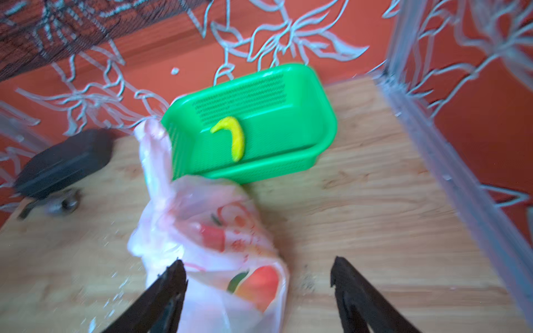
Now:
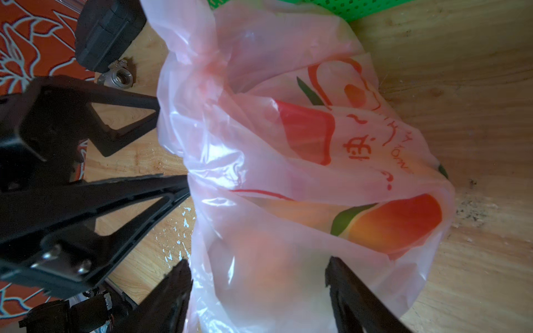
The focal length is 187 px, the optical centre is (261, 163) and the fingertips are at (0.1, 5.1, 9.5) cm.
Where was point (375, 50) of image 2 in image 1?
[257, 198]
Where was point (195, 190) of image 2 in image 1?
[151, 267]
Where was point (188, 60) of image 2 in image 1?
[162, 208]
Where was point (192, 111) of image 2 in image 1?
[161, 229]
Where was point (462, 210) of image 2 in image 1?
[304, 284]
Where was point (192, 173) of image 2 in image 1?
[153, 259]
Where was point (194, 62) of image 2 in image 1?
[165, 209]
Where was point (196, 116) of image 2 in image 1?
[162, 231]
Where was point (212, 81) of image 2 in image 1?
[170, 216]
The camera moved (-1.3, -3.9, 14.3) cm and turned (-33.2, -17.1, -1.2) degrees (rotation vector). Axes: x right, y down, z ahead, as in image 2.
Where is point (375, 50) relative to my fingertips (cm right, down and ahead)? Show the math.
Same point in image 1: (257, 198)
Lens distortion: small
Without the rotation = (257, 198) rotated by (33.2, 17.1, 1.2) degrees = (318, 84)
Parallax in x = 318 - 375 = -57 px
Pixels from centre = 318 - 261 = 57 px
Depth = (focal length × move right - pixels from centre × move ahead) / parallax = (187 × (-1.3) - 57 × 14.3) / (-57) = (-243.1 - 815.1) / (-57) = -1058.2 / (-57) = 18.6 cm
Right of the camera ≈ 11.4 cm
Down from the camera ≈ -10.5 cm
Offset = (right, down, depth) - fingertips = (11.4, -10.5, 18.6) - (0.1, 5.1, 9.5) = (11.3, -15.6, 9.1) cm
Would the fingertips close on that exact spot? no
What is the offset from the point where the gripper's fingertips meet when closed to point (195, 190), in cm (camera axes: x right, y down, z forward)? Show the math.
Same point in image 1: (151, 267)
Lens distortion: small, but non-square pixels can throw off triangulation
Estimated depth ≈ 9.6 cm
Right of the camera = (x - centre x) × depth / focal length = (195 - 261) × 9.6 / 187 = -3.4 cm
Down from the camera = (y - centre y) × depth / focal length = (190 - 163) × 9.6 / 187 = 1.4 cm
Offset = (right, down, depth) - fingertips = (-3.4, 1.4, 9.6) - (0.1, 5.1, 9.5) = (-3.5, -3.7, 0.1) cm
Would the fingertips close on that exact spot? no
